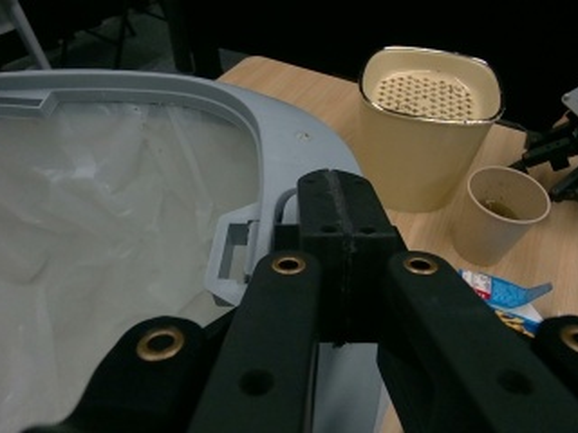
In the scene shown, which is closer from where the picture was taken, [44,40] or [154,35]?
[44,40]

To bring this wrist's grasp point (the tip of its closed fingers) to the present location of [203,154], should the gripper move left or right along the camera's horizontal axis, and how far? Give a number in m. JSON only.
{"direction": "left", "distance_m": 0.057}

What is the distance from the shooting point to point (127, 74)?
17.6 centimetres

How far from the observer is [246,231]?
11.5 centimetres

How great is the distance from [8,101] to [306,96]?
492 millimetres

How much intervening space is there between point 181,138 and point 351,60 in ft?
4.044

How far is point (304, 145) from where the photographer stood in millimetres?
134

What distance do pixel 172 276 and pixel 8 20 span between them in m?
2.083

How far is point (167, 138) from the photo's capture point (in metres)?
0.197

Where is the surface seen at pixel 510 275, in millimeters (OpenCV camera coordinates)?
(228, 60, 393)

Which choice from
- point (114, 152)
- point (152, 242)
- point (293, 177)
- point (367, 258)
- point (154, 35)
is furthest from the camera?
point (154, 35)

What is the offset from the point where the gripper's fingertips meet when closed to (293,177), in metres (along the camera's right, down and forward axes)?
(-0.013, -0.014, 0.005)

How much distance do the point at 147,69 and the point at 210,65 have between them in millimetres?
541

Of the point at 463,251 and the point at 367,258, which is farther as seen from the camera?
the point at 463,251

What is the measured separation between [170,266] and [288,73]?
507 millimetres

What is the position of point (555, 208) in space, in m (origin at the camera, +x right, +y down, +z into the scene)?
(0.318, -0.010, 0.453)

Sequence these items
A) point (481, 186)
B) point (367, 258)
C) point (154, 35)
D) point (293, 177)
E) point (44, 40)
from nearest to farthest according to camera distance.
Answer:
point (367, 258), point (293, 177), point (481, 186), point (44, 40), point (154, 35)

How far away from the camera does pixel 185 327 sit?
2.55 inches

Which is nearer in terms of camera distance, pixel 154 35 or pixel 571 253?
pixel 571 253

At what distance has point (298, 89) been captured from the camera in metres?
0.635

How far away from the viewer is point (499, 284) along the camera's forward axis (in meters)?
0.356

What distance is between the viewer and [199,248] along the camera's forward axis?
0.243m

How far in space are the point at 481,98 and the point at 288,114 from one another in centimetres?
34.2

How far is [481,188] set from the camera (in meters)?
0.393

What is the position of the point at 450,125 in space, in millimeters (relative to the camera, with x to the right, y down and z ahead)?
(149, -84, 356)

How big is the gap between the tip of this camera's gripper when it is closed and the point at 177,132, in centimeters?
11.6

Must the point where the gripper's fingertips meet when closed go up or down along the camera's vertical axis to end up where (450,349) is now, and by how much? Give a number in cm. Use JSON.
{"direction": "down", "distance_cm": 1.7}
